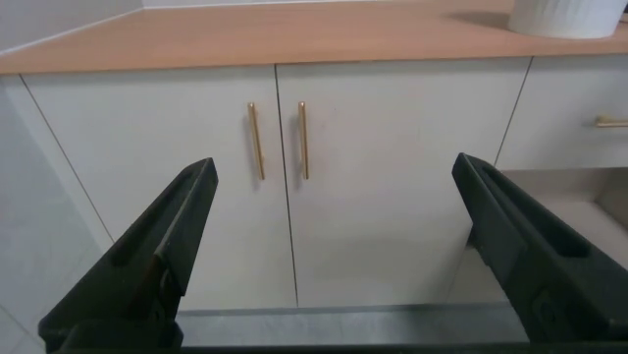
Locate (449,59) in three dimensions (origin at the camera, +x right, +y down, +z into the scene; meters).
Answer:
(0.207, -0.185, 0.487)

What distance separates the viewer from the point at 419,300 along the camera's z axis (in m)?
0.89

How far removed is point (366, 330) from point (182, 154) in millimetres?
742

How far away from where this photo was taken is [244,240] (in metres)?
0.73

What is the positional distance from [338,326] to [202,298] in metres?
0.41

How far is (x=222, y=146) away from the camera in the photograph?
581 mm

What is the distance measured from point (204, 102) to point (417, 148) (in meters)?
0.38

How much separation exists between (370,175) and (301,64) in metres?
0.25

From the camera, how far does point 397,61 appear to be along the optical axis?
491mm

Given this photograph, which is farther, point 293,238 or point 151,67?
point 293,238

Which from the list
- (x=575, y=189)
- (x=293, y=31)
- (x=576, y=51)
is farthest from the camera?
(x=575, y=189)

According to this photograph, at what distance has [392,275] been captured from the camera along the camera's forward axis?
32.41 inches

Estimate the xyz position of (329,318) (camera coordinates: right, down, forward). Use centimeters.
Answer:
(4.8, 42.3, 99.7)

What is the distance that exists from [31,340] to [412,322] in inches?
36.03

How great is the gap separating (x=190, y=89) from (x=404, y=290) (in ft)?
2.34

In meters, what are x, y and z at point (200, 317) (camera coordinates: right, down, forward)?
(-0.354, 0.425, 1.005)

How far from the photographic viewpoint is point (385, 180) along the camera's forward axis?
63.6 cm

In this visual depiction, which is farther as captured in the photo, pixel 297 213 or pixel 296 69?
pixel 297 213

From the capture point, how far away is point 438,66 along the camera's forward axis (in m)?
0.50

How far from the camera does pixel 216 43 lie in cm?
53.4

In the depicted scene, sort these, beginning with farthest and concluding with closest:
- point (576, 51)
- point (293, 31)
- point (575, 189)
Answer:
1. point (575, 189)
2. point (293, 31)
3. point (576, 51)

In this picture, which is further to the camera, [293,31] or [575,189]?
[575,189]

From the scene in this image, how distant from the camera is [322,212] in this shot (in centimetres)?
68.6
